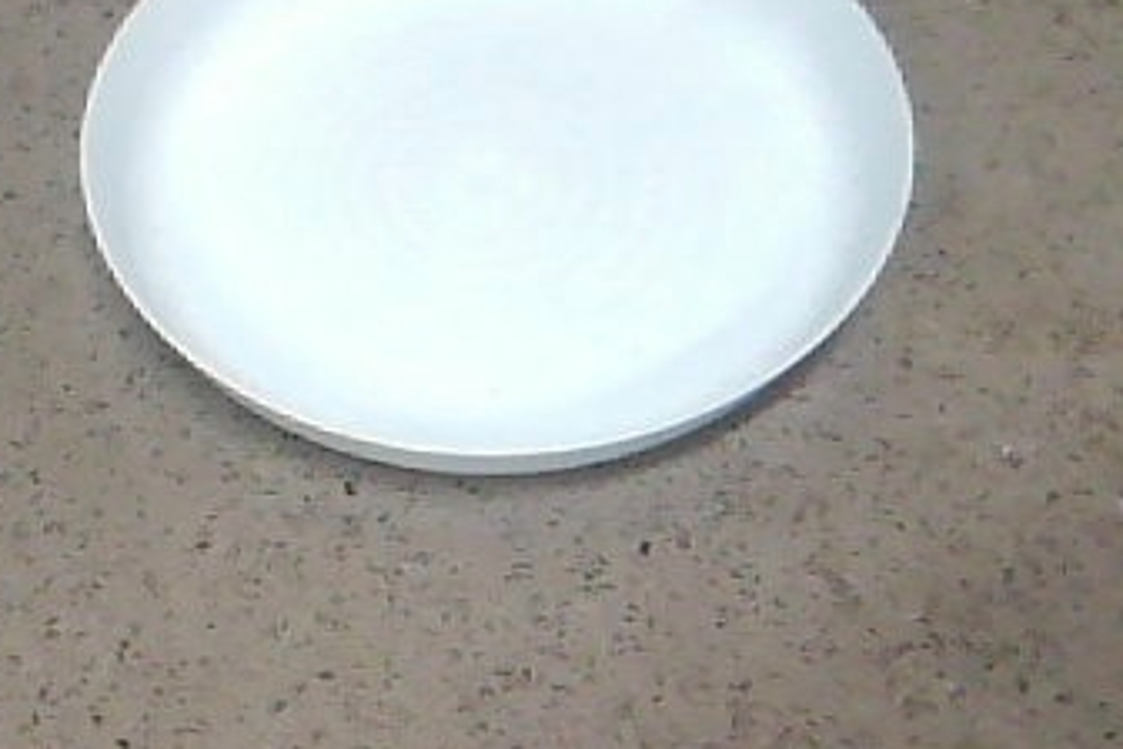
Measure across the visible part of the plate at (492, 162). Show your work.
True span ~ 18.2 cm
Edge pixels: (81, 163), (910, 163)
Span in pixels = 910 - 81 = 829 px
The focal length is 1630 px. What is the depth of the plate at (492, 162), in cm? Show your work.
Depth = focal length * true span / span in pixels = 1630 * 18.2 / 829 = 35.8 cm
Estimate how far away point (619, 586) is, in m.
0.326
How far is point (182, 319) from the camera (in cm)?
35.2
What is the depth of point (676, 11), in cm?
40.3
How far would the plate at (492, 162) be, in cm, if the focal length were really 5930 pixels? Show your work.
Depth = focal length * true span / span in pixels = 5930 * 18.2 / 829 = 130.2 cm
